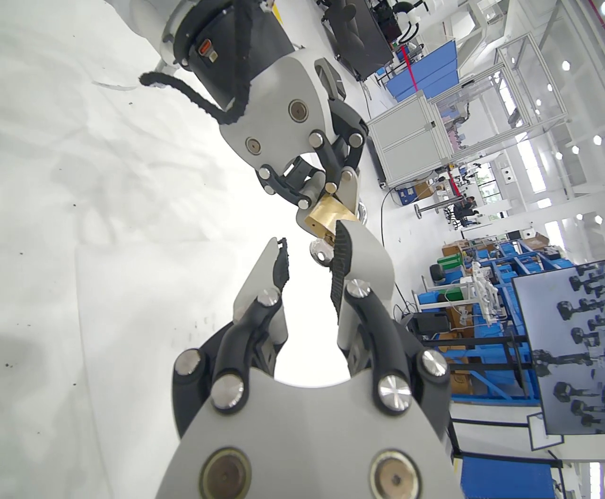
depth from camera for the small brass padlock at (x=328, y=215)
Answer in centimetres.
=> Around 15.7 cm.
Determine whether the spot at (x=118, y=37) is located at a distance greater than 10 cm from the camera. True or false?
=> True
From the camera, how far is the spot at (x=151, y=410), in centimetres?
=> I'd estimate 19.1 cm.
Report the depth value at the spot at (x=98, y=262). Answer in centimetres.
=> 19.7 cm, roughly.
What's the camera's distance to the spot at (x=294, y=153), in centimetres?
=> I'd say 13.8 cm.
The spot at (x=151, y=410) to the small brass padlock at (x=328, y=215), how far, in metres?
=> roughly 0.237 m
